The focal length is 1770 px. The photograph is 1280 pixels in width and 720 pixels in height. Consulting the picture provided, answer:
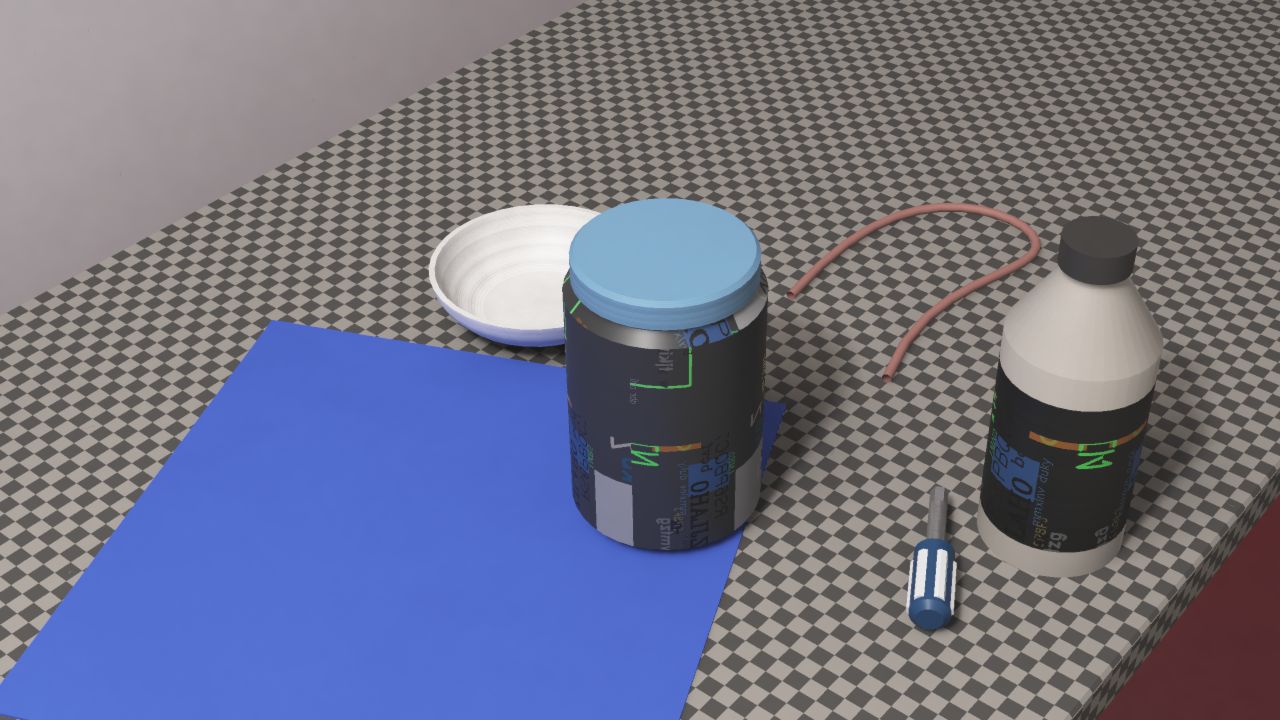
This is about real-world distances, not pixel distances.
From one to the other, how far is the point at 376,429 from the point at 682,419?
19.1 centimetres

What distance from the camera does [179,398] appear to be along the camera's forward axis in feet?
2.891

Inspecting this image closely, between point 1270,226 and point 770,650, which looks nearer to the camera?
point 770,650

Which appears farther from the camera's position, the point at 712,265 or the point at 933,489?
the point at 933,489

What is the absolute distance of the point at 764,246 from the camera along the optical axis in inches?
38.62

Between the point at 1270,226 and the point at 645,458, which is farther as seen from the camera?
the point at 1270,226

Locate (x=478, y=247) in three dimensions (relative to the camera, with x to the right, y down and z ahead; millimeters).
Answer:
(-87, -60, 951)

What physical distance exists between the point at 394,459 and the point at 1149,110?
54.0 centimetres

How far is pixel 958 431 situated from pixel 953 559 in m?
0.104

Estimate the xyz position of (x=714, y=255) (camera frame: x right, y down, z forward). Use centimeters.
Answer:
(3.1, -4.3, 72.9)

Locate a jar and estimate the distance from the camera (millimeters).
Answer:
[665,372], 719 millimeters

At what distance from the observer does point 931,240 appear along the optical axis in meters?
0.983

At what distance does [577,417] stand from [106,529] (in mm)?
226

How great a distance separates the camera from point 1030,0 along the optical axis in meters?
1.215

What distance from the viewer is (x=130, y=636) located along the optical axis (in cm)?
75.1

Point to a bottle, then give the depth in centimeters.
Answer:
[1070, 408], 71.7 centimeters

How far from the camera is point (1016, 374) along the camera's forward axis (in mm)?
727

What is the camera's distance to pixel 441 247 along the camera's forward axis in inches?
36.56

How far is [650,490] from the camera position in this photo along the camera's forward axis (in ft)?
2.491
